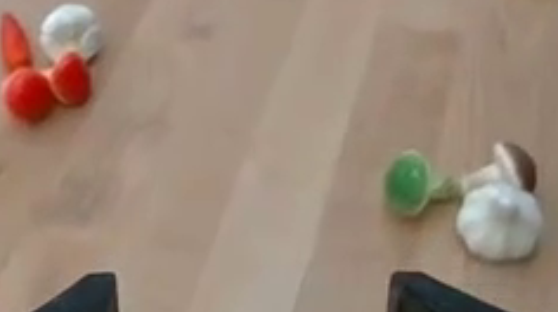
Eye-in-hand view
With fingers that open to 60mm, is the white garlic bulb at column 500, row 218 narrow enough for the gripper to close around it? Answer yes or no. yes
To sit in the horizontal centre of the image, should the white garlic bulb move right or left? left
